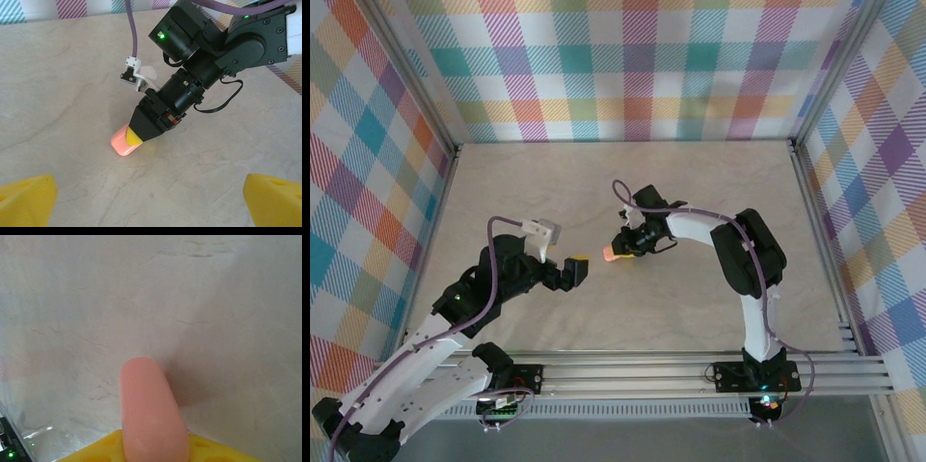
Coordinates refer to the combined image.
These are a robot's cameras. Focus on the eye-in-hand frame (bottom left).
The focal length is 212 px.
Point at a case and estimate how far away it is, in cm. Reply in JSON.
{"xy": [149, 412], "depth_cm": 6.7}
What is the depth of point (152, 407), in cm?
6.9
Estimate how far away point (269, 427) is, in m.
0.080
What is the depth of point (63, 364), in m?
0.188
